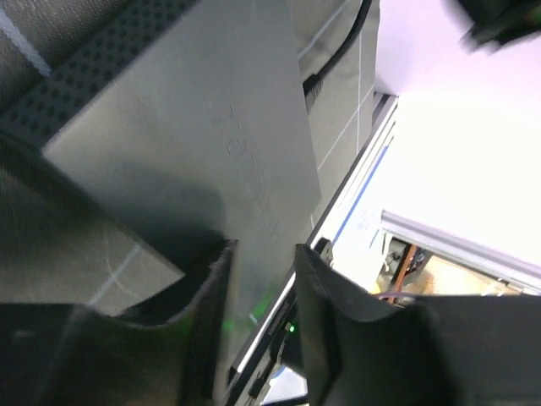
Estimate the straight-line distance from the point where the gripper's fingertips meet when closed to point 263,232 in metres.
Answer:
0.025

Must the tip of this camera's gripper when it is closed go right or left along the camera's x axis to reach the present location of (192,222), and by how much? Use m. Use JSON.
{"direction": "left", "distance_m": 0.026}

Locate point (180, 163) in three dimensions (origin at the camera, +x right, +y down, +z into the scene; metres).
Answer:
(-0.029, -0.013, 0.107)

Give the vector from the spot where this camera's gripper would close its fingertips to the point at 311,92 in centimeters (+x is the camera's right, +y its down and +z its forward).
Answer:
(2.6, -8.2, 3.9)

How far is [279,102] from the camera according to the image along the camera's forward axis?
0.474 feet

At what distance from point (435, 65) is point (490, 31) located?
245mm

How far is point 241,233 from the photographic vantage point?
155 millimetres

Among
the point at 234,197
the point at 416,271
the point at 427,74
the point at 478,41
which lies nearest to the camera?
the point at 234,197

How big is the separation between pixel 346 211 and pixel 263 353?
0.193 m

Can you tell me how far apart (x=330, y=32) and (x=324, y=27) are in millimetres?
11

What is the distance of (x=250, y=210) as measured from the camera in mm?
155

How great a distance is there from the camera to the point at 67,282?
11.5 centimetres

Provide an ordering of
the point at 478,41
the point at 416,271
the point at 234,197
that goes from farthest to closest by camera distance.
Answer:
the point at 416,271 → the point at 478,41 → the point at 234,197

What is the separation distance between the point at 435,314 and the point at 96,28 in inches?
4.29

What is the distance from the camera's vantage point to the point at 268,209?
0.558 feet

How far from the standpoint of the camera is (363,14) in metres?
0.216

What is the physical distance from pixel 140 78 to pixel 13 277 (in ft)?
0.233

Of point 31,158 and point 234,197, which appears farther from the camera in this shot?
point 234,197

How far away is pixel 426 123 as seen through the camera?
1.444 feet

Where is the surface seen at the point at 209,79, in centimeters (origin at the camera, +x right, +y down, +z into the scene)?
(-2.0, -4.0, 10.5)

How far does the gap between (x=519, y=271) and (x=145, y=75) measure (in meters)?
0.659

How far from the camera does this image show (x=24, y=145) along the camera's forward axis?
7.4 cm

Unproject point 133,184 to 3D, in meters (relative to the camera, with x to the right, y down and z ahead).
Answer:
(-0.039, -0.006, 0.094)

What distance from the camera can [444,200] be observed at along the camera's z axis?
539mm

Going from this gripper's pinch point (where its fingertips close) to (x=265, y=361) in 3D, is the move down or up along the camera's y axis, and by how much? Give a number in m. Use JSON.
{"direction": "down", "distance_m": 0.132}

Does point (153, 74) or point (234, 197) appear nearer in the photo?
point (153, 74)

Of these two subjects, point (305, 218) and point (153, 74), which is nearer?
point (153, 74)
